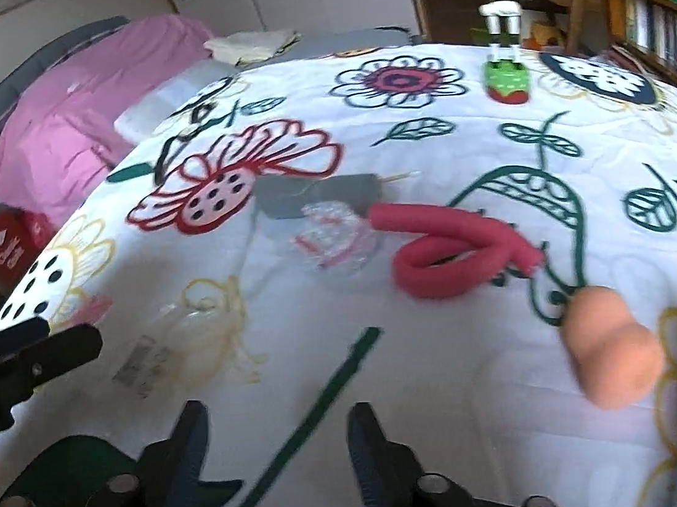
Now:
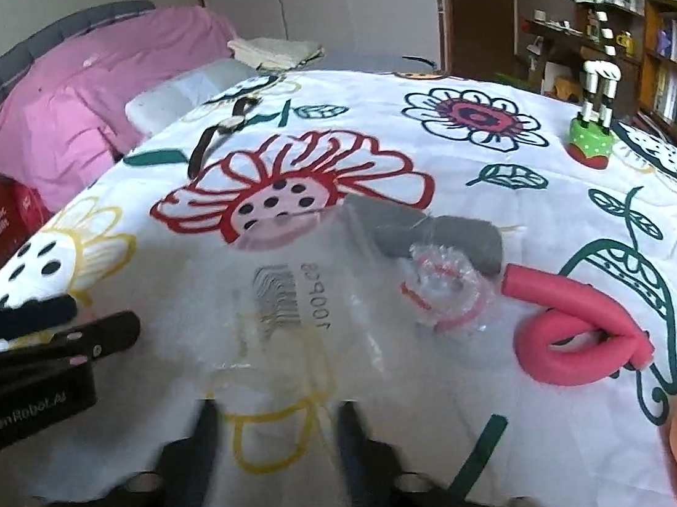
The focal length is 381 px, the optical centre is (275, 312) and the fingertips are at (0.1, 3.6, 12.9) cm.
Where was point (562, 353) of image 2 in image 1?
[434, 270]
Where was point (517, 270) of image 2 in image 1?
[380, 206]
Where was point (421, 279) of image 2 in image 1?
[316, 231]
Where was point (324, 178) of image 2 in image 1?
[254, 165]
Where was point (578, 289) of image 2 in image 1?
[437, 211]
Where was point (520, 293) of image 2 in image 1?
[384, 225]
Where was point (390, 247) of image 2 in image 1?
[287, 211]
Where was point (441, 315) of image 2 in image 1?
[324, 255]
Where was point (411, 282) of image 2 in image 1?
[305, 235]
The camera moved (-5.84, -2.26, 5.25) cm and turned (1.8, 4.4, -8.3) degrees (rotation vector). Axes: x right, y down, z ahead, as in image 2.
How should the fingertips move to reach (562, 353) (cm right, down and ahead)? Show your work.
Same point in image 1: (434, 270)
Lens distortion: too large to triangulate
Estimated depth ≈ 12.6 cm
Right of the camera ≈ 12.1 cm
Down from the camera ≈ 1.7 cm
Offset = (right, down, depth) - fingertips = (12.1, 1.7, 12.6) - (0.1, 3.6, 12.9) = (12.0, -1.9, -0.3) cm
Would the fingertips close on that exact spot? no
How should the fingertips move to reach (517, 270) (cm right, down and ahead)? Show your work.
Same point in image 1: (380, 206)
Lens distortion: too large to triangulate
Estimated depth ≈ 14.1 cm
Right of the camera ≈ 10.6 cm
Down from the camera ≈ -1.8 cm
Offset = (right, down, depth) - fingertips = (10.6, -1.8, 14.1) - (0.1, 3.6, 12.9) = (10.5, -5.4, 1.2) cm
Would the fingertips close on that exact spot? no
